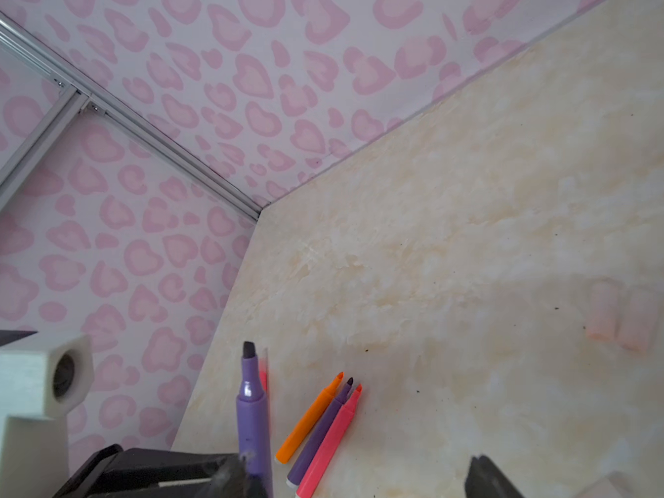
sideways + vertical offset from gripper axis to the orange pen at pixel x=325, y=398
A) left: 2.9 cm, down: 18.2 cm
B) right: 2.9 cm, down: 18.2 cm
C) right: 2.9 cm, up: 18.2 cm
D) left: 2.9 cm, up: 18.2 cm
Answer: A)
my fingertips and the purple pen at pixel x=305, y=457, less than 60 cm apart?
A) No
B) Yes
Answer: B)
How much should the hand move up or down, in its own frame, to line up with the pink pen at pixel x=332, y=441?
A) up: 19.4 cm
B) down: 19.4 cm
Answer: B)
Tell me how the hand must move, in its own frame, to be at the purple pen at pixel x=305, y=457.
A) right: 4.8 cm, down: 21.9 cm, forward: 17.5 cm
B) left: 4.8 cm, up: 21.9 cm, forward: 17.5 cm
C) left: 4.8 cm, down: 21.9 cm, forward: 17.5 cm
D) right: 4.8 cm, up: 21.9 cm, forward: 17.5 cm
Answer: C)
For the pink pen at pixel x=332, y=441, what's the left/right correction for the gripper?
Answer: left: 1.9 cm
